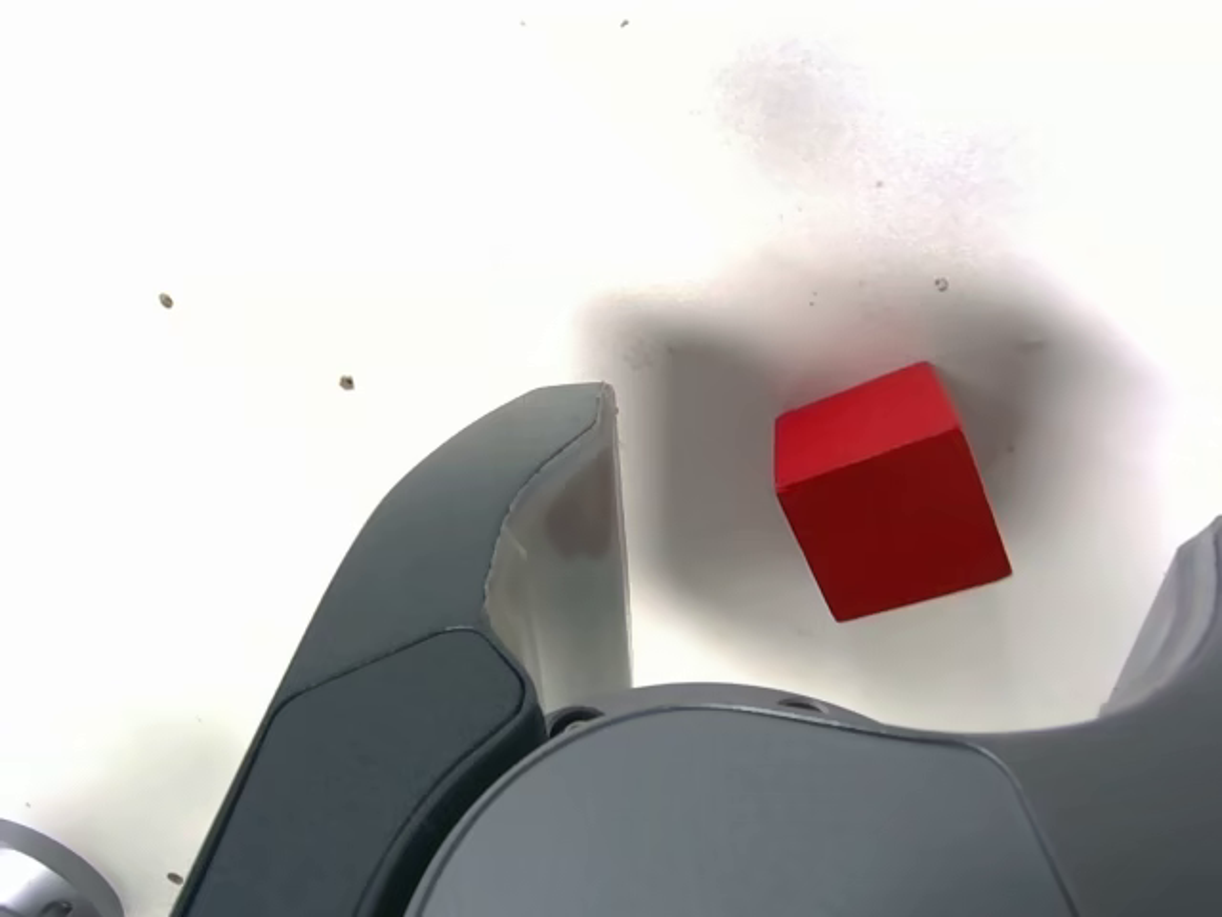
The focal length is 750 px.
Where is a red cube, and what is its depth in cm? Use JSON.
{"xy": [881, 491], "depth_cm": 15.9}
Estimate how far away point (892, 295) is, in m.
0.177
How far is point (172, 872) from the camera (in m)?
0.365
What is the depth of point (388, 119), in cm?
18.1
